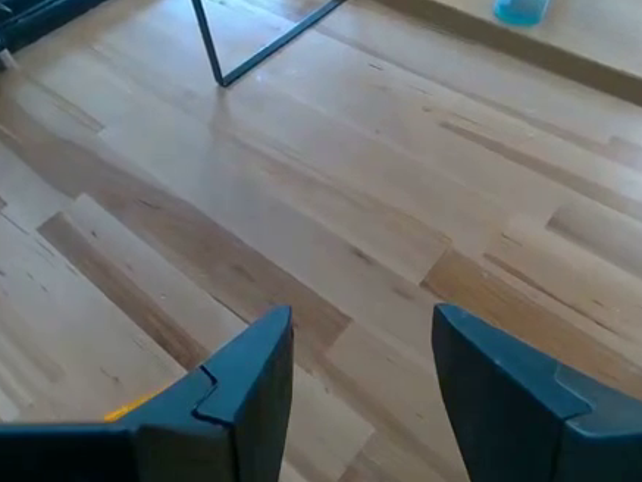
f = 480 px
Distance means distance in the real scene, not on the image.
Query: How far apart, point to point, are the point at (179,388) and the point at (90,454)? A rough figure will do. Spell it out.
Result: three centimetres
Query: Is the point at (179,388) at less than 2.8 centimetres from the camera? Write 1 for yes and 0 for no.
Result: 0
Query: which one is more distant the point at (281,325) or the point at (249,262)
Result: the point at (249,262)
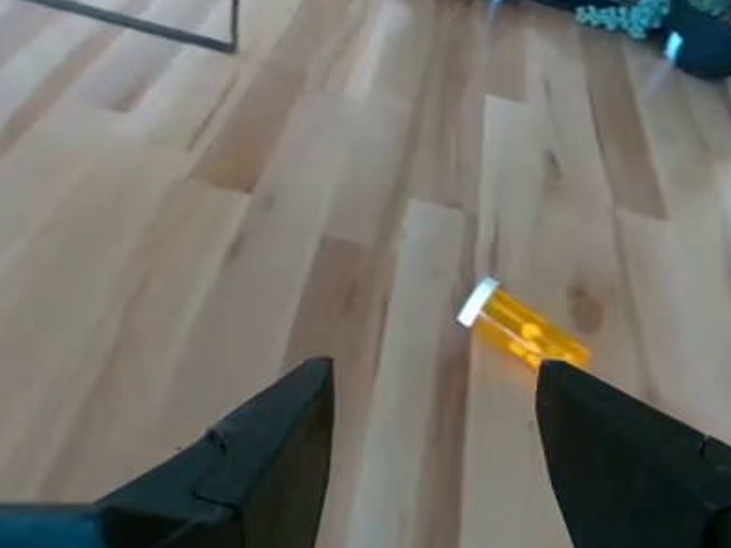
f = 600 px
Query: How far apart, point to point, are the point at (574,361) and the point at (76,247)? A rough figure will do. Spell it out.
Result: twenty-five centimetres
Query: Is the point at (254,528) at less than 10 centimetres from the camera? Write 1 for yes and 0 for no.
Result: 1
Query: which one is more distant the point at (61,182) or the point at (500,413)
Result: the point at (61,182)
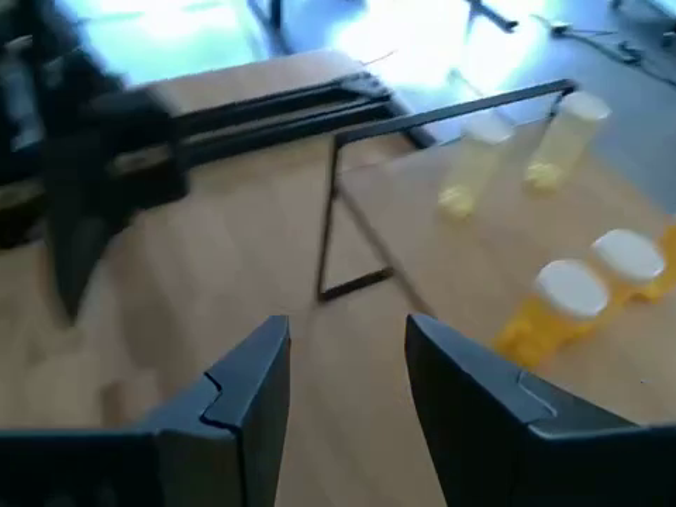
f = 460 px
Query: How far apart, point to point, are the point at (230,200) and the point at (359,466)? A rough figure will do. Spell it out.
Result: twenty-nine centimetres
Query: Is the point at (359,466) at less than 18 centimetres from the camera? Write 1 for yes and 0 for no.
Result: 0
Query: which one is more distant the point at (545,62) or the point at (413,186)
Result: the point at (545,62)
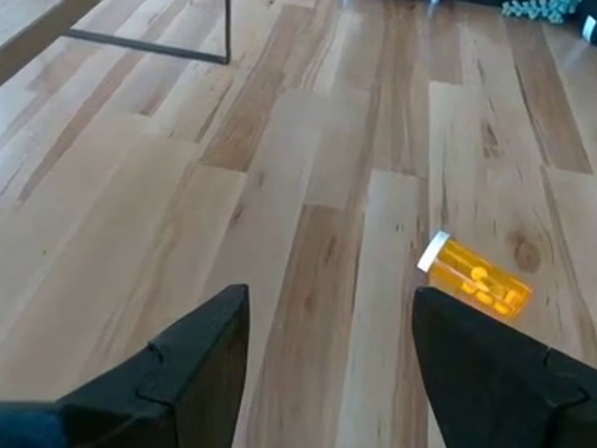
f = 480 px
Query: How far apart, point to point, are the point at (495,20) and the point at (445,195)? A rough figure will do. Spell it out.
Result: thirty-three centimetres
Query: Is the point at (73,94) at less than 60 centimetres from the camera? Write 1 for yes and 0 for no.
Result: 1
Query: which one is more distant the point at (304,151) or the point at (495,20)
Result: the point at (495,20)
